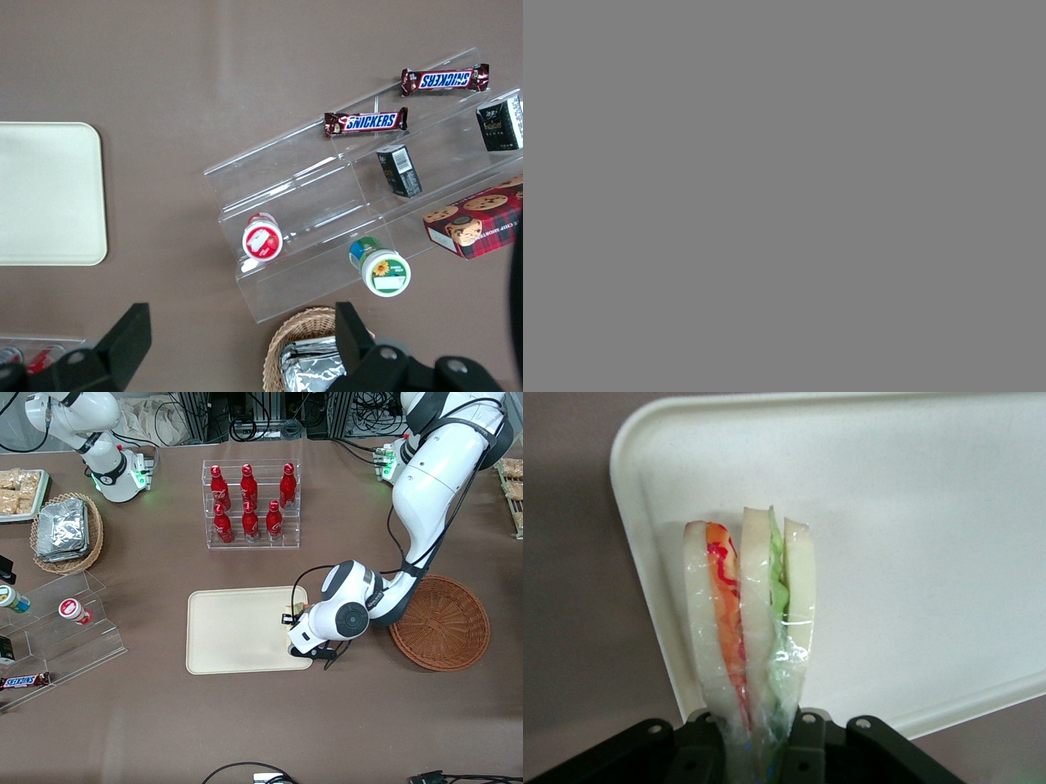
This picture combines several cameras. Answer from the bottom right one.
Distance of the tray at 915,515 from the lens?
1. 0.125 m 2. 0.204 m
2
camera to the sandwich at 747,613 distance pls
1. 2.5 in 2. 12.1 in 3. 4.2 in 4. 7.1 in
3
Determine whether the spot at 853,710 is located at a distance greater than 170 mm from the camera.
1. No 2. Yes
2
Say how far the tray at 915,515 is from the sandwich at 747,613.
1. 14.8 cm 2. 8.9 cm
1
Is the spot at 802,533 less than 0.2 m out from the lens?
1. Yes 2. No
1
